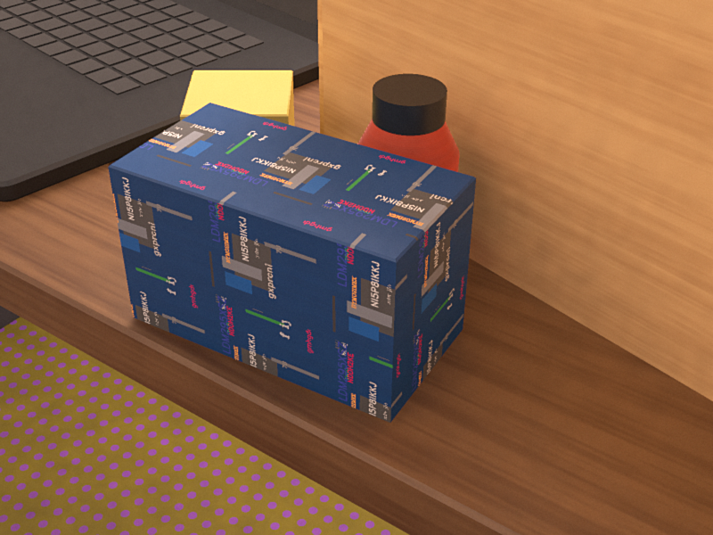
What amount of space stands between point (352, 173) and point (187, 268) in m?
0.075

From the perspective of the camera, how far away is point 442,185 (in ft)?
1.178

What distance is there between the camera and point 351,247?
32.7cm

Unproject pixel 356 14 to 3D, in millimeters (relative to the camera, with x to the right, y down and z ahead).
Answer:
(0, -116, 446)

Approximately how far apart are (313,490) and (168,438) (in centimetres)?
25.2

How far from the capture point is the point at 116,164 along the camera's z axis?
37.0cm

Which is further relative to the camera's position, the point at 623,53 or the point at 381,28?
the point at 381,28

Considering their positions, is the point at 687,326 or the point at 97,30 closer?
the point at 687,326

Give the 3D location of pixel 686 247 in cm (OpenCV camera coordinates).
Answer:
(12.1, -0.7, 35.5)

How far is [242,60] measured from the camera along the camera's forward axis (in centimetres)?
60.5

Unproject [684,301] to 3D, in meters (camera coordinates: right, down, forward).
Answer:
(0.124, 0.013, 0.366)

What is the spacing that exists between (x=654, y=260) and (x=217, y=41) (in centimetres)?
35.8

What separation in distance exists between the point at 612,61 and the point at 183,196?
16.4 cm

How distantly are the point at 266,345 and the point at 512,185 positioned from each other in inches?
4.94

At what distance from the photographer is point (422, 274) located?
345 millimetres

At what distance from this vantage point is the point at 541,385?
1.250ft

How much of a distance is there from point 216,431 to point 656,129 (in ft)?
4.118

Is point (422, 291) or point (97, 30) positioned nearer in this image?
point (422, 291)

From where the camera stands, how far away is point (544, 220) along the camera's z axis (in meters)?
0.405

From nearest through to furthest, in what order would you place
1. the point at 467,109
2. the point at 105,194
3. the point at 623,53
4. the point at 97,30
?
the point at 623,53 < the point at 467,109 < the point at 105,194 < the point at 97,30

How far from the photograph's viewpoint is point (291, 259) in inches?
13.56

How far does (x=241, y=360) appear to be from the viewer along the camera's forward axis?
390 millimetres

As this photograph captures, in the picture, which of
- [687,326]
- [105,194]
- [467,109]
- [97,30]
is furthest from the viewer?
[97,30]
